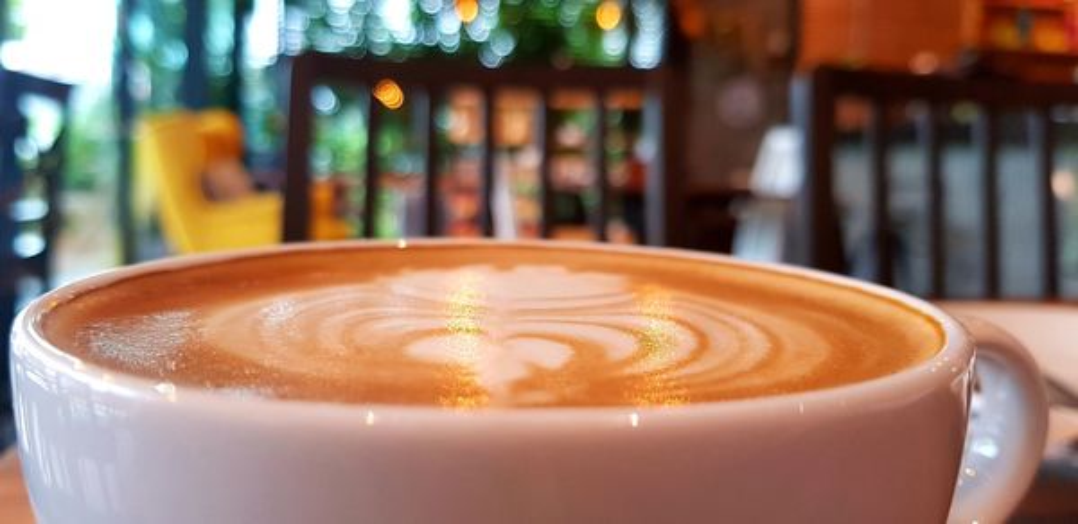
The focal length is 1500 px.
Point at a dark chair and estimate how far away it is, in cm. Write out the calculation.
Position in the image: (489, 85)
Edge pixels: (291, 124), (683, 142)
Size in pixels = sqrt((683 - 291)^2 + (142 - 124)^2) = 392 px
Real size ≈ 44.2 cm
Depth = focal length * real size / size in pixels = 1500 * 44.2 / 392 = 169.1 cm
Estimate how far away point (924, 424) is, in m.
0.83
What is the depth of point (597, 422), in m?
0.79
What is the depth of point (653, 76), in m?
1.71
